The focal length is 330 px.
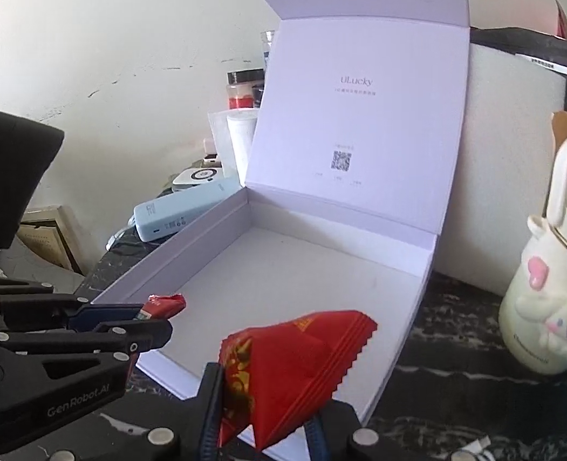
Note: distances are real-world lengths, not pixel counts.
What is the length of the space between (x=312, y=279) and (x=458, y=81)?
0.25m

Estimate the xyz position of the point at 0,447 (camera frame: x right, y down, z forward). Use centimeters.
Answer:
(-8.5, 6.1, 5.5)

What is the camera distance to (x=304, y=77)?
0.35 meters

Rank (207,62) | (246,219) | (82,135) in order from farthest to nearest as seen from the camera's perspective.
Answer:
(82,135), (207,62), (246,219)

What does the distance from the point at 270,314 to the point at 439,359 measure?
15.5 cm

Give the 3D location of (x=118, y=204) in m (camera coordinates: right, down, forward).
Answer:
(-0.398, -0.074, 0.737)

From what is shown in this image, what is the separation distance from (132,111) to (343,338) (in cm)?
66.5

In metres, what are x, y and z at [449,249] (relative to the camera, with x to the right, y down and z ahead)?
(0.167, 0.014, 0.305)

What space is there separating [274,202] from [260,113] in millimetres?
108

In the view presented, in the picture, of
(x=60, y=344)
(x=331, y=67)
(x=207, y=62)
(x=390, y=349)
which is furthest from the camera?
(x=207, y=62)

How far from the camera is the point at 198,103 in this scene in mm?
575

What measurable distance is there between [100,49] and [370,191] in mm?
605

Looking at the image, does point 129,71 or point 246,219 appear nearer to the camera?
point 246,219

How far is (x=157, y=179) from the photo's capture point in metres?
0.68

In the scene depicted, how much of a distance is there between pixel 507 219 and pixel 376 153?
0.14 metres

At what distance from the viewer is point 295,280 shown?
32.5 centimetres

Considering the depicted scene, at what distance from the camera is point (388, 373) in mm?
181

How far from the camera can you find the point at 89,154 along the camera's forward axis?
2.206ft

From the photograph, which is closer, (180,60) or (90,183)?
(180,60)

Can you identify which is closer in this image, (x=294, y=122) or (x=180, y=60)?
(x=294, y=122)

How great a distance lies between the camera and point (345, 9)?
1.020 feet

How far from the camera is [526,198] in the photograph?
25.7cm

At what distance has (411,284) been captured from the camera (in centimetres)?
31.1
